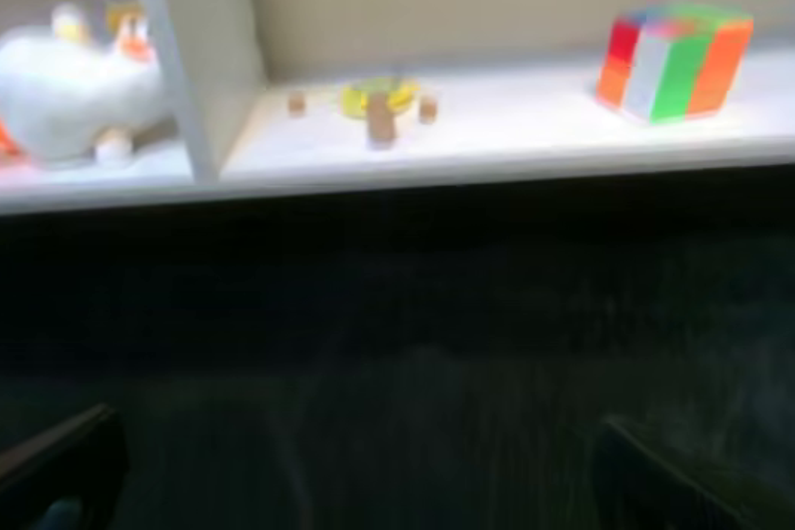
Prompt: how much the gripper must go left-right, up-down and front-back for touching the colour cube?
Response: 167 mm right, 58 mm up and 214 mm forward from the fingertips.

